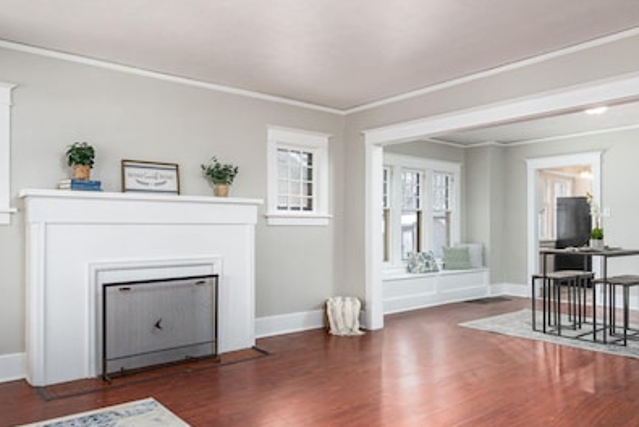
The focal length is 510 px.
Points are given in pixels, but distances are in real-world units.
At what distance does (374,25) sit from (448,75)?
1433mm

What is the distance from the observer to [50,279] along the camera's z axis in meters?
3.84

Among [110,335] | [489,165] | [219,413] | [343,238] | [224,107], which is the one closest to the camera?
[219,413]

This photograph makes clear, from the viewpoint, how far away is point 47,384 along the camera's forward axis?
3.81m

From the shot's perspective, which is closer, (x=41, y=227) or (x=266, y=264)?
(x=41, y=227)

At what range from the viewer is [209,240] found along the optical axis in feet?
15.5

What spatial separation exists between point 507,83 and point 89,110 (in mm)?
3632

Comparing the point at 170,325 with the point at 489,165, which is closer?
the point at 170,325

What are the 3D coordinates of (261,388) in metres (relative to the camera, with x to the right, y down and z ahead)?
(-0.44, 1.31, 3.78)

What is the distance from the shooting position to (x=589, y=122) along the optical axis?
7.06 m

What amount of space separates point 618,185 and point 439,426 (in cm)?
581

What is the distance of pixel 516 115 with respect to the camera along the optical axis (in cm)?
447

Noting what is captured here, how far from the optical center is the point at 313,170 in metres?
6.13

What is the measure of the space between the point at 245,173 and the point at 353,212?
148cm

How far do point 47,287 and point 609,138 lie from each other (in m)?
7.43

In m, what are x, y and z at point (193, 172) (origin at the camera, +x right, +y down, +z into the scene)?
(-1.24, -0.40, 4.97)

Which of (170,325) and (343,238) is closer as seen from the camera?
(170,325)

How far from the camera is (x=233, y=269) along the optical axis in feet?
16.0

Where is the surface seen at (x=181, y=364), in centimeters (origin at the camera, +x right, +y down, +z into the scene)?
(-119, 131, 437)

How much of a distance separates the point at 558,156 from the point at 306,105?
4448 mm

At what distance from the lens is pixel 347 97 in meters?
5.66

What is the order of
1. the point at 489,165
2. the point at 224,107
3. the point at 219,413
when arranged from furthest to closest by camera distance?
1. the point at 489,165
2. the point at 224,107
3. the point at 219,413

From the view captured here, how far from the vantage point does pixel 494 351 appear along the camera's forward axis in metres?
4.89
